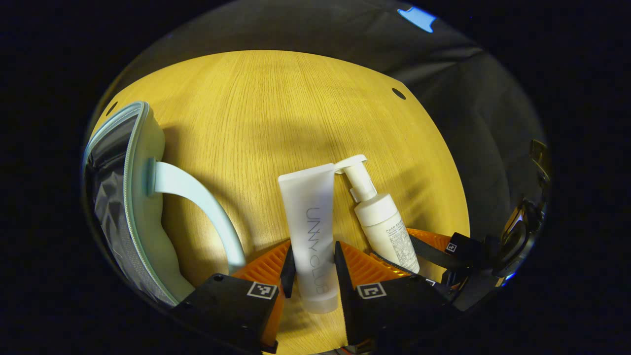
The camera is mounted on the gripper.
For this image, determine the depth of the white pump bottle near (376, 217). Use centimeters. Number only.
15.5
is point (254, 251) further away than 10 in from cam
no
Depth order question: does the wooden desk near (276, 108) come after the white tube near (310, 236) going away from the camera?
yes
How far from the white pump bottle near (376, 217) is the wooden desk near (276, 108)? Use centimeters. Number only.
21.1
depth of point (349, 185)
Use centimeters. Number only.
19.7
